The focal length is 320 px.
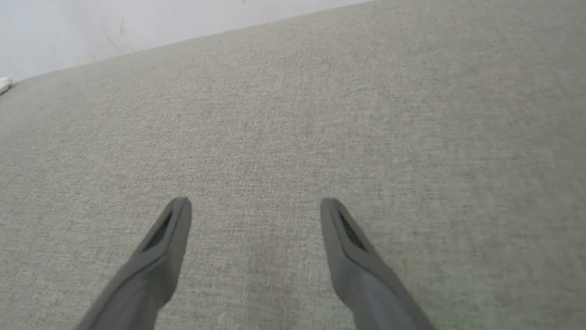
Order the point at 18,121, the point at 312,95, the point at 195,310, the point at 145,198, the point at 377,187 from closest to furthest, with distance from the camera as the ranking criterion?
the point at 195,310
the point at 377,187
the point at 145,198
the point at 312,95
the point at 18,121

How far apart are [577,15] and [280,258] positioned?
22.9cm

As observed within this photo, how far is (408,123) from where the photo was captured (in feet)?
0.511

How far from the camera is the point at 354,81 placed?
191 millimetres

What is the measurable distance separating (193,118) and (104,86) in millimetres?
143

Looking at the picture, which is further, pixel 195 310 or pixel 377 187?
pixel 377 187

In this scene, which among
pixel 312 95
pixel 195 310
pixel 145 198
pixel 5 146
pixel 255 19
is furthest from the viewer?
pixel 255 19

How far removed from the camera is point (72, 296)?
12.6 centimetres

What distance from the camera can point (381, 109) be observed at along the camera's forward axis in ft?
0.546

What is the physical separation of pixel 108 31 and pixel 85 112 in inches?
15.22

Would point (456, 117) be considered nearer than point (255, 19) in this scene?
Yes

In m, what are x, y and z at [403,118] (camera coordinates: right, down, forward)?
(0.051, -0.022, 0.159)

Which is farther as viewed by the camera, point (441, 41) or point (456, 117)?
point (441, 41)

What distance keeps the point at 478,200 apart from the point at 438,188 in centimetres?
1.4

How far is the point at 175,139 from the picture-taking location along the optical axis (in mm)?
184

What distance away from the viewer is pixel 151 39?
53.7cm

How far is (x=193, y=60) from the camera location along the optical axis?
28.0 cm

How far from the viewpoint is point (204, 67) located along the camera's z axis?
0.259 m

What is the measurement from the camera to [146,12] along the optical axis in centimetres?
50.3

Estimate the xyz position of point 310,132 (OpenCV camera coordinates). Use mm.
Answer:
(8, -16, 164)

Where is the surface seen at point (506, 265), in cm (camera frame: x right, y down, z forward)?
(6.6, 3.1, 10.6)

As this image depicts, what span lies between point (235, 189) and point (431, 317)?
0.291 ft

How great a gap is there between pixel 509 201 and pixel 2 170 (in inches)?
11.58
